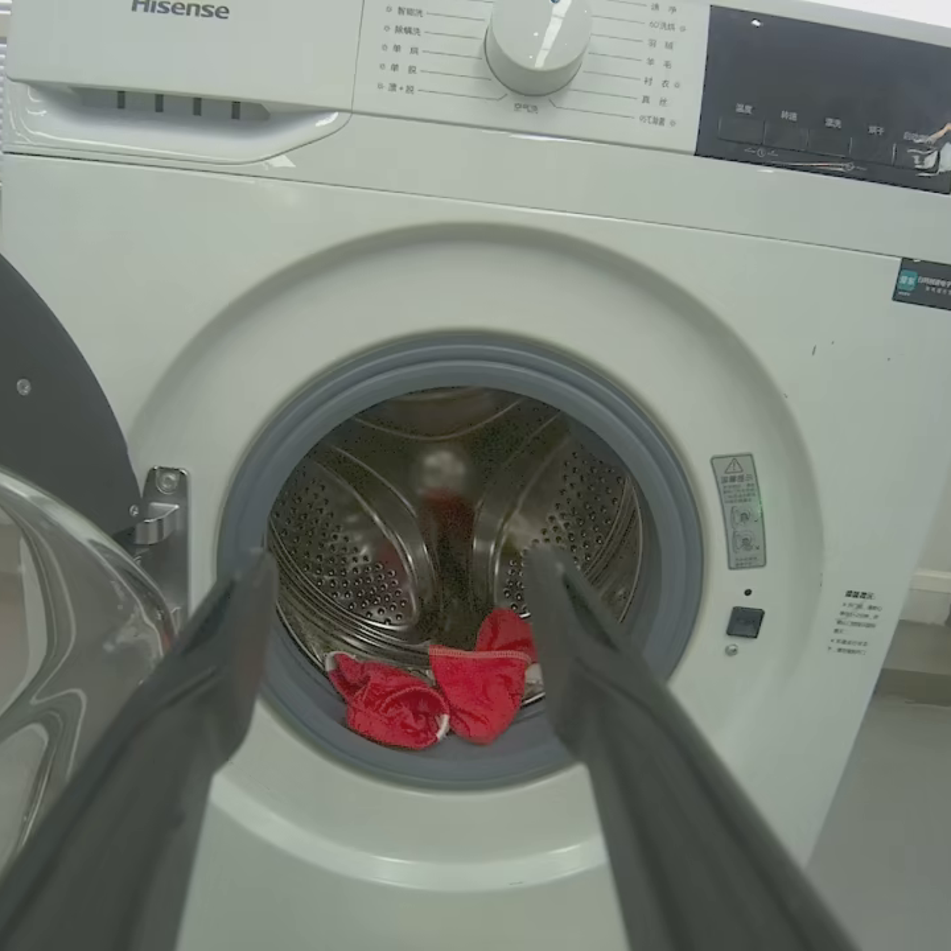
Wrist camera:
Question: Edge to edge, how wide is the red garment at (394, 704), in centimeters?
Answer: Maybe 5.8 cm.

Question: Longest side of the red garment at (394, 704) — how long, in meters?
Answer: 0.094 m, roughly.

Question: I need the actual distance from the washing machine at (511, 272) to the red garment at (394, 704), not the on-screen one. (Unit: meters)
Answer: 0.340 m or so.

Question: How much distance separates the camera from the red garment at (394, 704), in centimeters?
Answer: The red garment at (394, 704) sits about 51.2 cm away.

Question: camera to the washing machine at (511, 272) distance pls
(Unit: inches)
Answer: 14.9 in from the camera.

